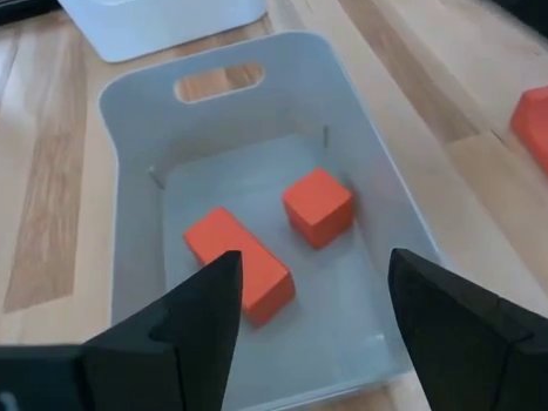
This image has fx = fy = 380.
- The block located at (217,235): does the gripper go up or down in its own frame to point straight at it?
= down
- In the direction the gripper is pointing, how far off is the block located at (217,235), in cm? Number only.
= 9.4
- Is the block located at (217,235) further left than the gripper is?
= Yep.
